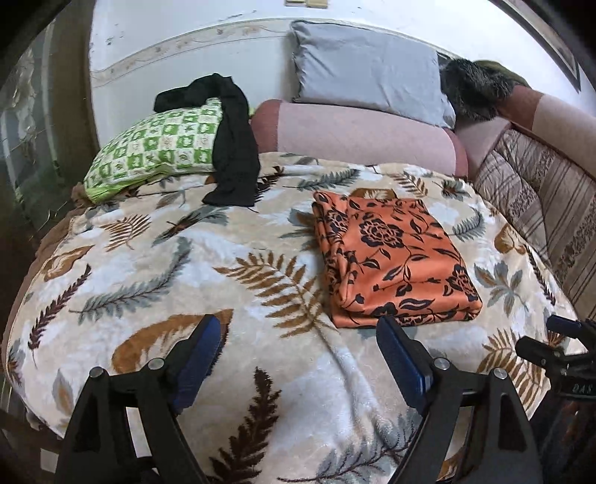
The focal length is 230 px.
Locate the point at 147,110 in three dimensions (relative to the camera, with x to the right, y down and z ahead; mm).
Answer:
(-677, -658, 714)

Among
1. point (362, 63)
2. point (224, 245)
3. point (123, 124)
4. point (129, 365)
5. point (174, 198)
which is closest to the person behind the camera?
point (129, 365)

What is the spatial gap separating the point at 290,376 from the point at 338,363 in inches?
2.07

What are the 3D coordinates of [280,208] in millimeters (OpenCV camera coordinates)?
(-34, -99, 473)

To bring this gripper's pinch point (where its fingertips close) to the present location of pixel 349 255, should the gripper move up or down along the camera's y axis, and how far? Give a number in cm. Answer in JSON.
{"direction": "up", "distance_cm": 3.5}

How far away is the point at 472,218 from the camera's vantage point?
485 mm

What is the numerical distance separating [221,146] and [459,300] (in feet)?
1.868

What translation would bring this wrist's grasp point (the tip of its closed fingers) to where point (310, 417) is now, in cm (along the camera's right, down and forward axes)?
(1.3, 11.9, 4.7)

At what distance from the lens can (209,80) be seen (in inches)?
21.25

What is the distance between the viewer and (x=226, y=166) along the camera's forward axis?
0.501 m

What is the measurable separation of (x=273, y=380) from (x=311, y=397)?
42 mm

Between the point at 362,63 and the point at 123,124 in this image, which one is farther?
the point at 123,124

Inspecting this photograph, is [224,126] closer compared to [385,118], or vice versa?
[224,126]

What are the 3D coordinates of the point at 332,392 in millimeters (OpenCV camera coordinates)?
(35, 137, 197)

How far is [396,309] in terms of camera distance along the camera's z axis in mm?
240

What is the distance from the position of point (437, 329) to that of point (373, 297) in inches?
4.48

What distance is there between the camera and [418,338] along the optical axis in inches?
9.55

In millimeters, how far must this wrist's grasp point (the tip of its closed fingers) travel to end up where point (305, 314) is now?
150

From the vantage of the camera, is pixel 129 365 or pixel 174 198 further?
pixel 174 198

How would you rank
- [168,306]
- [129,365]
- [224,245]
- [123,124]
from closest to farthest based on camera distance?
[129,365], [168,306], [224,245], [123,124]

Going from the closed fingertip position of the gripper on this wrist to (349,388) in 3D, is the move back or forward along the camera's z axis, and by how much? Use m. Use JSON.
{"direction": "forward", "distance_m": 0.069}

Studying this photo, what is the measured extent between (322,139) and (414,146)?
0.314m

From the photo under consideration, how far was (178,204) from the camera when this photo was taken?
47.1 centimetres

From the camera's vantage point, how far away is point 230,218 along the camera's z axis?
420 millimetres

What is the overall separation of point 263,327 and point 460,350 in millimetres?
259

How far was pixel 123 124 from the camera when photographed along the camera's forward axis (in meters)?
0.727

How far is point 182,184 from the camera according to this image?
51.6 cm
